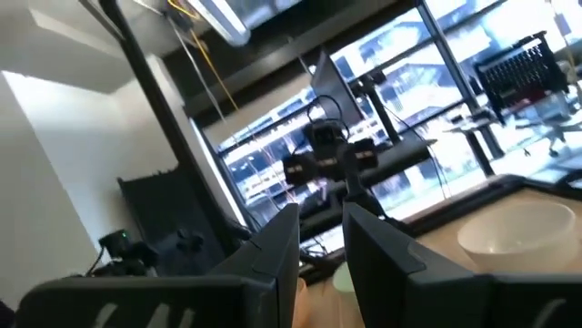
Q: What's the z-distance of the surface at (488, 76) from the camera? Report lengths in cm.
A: 208.2 centimetres
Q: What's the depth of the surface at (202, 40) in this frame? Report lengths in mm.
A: 3600 millimetres
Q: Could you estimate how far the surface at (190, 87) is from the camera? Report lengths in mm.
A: 3712 millimetres
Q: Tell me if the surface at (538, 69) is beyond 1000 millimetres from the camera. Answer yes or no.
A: yes
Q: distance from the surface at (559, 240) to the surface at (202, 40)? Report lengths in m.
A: 3.904 metres
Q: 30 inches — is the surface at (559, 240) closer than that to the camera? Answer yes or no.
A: yes
